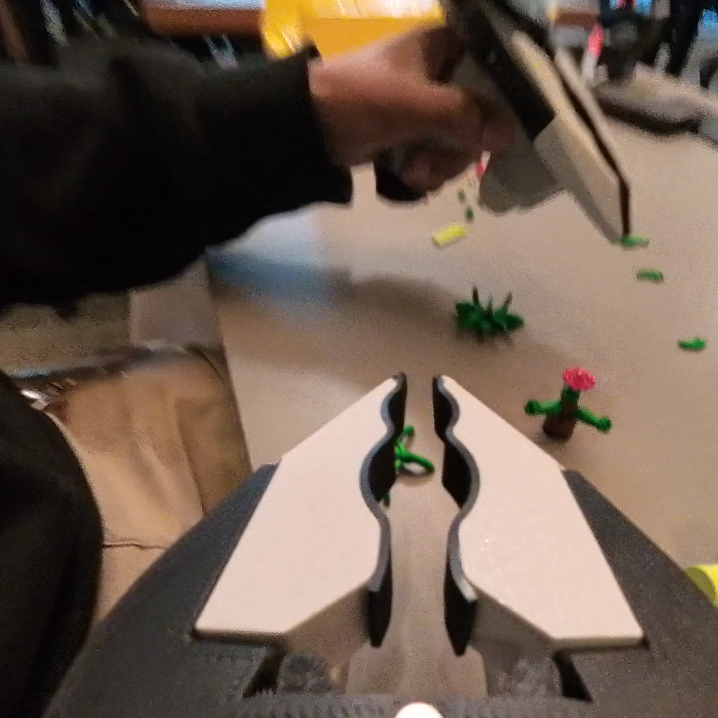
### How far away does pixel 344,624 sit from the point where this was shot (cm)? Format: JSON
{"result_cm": 6.4}

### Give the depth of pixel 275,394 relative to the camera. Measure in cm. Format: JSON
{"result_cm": 25.1}

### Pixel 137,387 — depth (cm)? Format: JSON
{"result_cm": 31.2}

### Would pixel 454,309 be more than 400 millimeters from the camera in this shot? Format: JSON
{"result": false}

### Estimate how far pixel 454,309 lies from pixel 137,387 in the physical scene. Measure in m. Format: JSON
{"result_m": 0.209}

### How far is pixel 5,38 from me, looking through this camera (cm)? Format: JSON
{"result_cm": 119.7}

